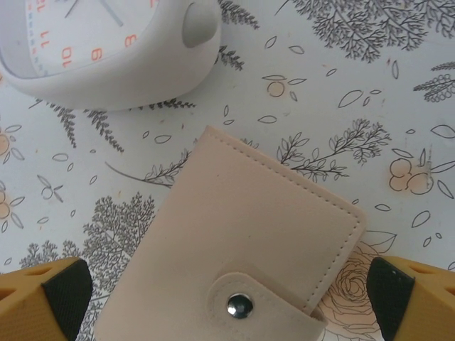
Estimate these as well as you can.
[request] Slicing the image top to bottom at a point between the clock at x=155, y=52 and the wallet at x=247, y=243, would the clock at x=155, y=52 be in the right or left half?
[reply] Left
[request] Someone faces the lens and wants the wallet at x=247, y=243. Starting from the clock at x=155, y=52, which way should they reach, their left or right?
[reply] Left
